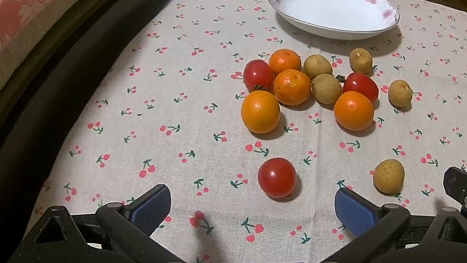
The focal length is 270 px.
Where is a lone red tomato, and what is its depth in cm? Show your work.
Position in the image: (277, 178)
Edges: (273, 158), (281, 198)
Size in pixels = √((281 - 273)² + (198 - 158)²) = 41 px
Actual size ≈ 2.9 cm
Depth = focal length · actual size / size in pixels = 270 · 2.9 / 41 = 19.1 cm
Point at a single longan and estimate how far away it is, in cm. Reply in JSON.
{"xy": [389, 176], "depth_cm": 17.8}
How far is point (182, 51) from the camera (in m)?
0.293
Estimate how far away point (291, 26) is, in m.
0.326
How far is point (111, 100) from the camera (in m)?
0.246
